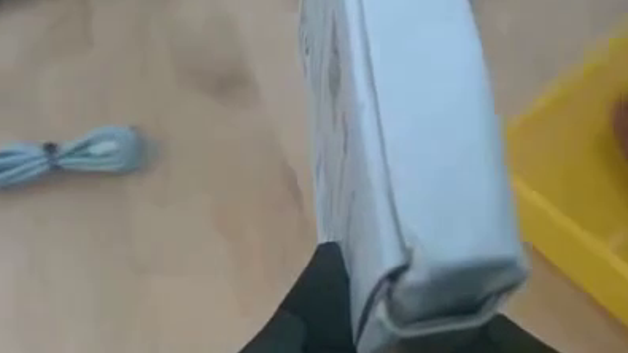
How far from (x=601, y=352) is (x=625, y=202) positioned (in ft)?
0.229

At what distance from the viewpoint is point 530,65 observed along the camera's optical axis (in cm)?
28.4

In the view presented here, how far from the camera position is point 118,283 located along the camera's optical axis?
26.3 centimetres

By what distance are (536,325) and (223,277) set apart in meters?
0.145

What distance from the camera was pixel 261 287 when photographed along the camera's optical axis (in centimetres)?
24.6

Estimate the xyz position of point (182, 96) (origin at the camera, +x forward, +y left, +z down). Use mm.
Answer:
(325, 82, -49)

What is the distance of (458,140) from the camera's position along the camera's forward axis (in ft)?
0.201

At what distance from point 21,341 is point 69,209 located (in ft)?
0.246

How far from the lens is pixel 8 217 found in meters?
0.302

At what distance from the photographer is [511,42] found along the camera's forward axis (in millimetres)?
296

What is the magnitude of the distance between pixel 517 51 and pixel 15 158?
29.5 cm

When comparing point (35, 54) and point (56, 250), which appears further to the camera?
point (35, 54)

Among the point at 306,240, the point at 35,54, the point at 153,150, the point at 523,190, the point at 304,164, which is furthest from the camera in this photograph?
the point at 35,54

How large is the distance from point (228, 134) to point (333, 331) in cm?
24.2

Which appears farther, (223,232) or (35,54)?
(35,54)

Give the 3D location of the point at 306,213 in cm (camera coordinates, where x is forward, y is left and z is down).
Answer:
(26.3, 0.4, 1.9)

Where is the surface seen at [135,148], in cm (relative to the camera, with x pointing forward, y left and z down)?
(29.3, 10.0, -1.5)

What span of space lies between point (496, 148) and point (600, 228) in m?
0.197

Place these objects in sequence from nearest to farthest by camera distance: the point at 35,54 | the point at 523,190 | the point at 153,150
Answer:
the point at 523,190, the point at 153,150, the point at 35,54

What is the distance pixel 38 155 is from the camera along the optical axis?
0.301 meters

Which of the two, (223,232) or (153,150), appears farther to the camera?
(153,150)

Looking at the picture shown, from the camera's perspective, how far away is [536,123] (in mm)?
205

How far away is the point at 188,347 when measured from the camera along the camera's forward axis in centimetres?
23.7
